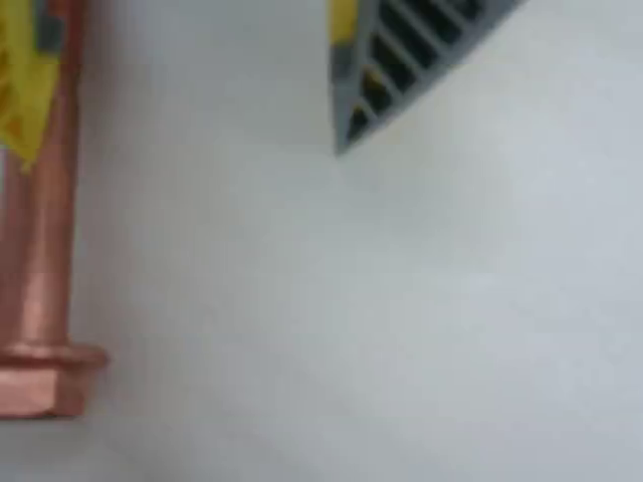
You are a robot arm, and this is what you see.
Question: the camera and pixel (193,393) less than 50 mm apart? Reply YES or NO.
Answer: NO

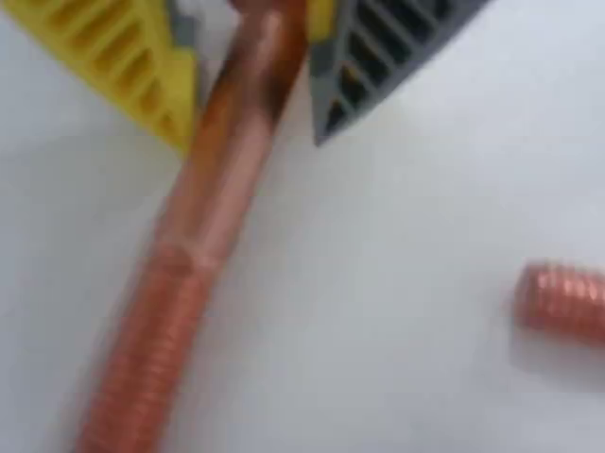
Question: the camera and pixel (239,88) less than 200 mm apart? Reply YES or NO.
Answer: YES

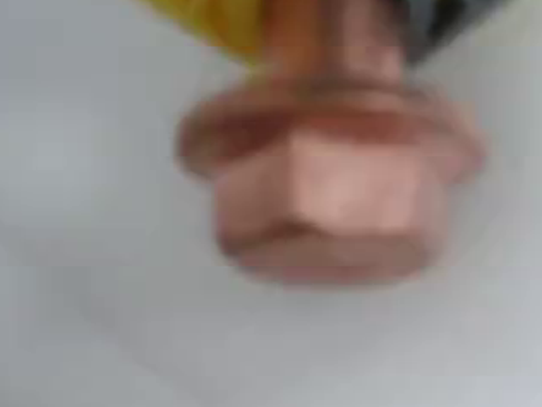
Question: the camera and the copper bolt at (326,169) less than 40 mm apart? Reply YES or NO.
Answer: NO

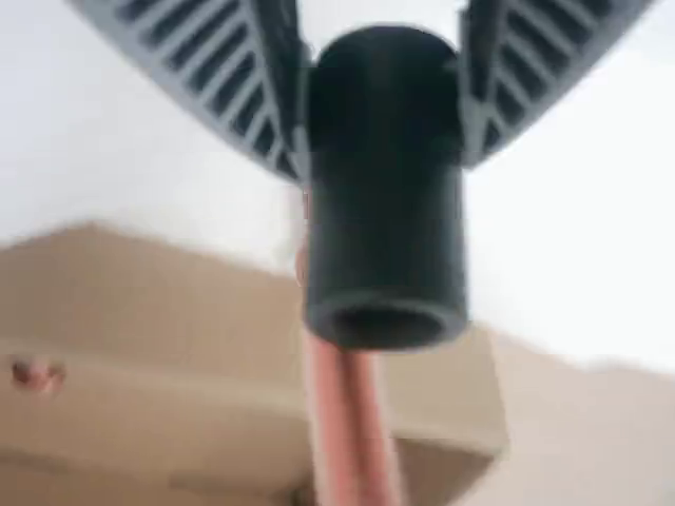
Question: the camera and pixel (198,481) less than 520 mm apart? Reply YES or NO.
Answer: YES

